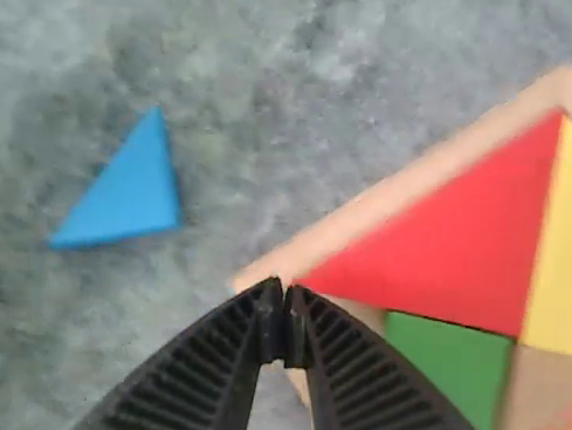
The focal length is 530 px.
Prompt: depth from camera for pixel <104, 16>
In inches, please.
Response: 6.3 in

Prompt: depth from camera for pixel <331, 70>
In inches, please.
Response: 6.4 in

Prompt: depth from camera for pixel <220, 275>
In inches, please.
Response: 6.4 in

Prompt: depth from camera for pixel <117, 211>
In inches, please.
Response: 6.2 in

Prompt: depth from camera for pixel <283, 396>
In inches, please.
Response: 6.4 in

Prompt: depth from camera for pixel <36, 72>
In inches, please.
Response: 6.3 in

